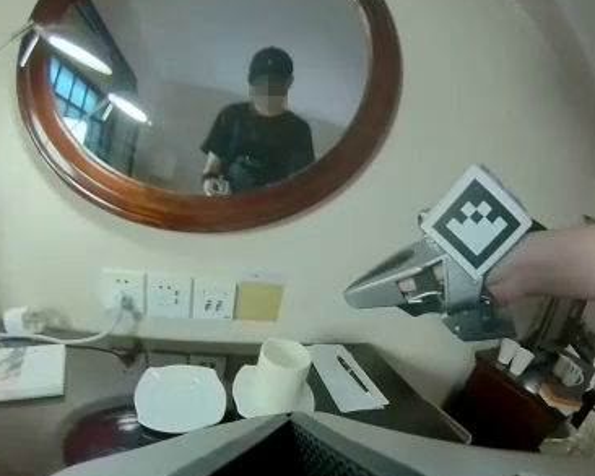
Tell me if the spot at pixel (95, 244) is farther away than the spot at pixel (456, 268).

Yep

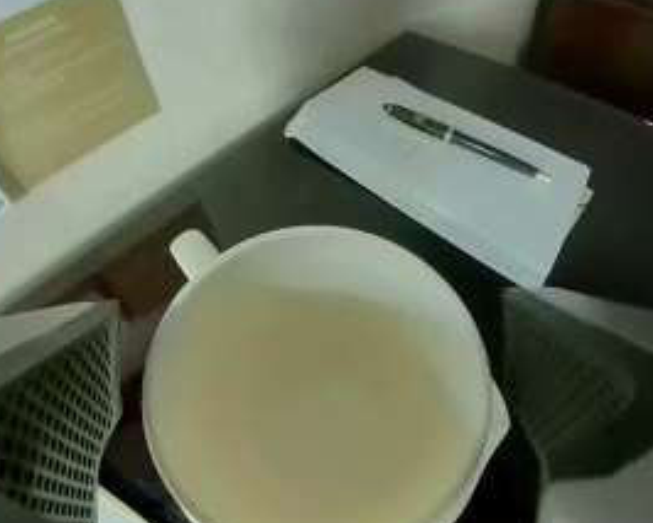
Tell me if the spot at pixel (177, 268) is farther away than the spot at pixel (440, 109).

Nope

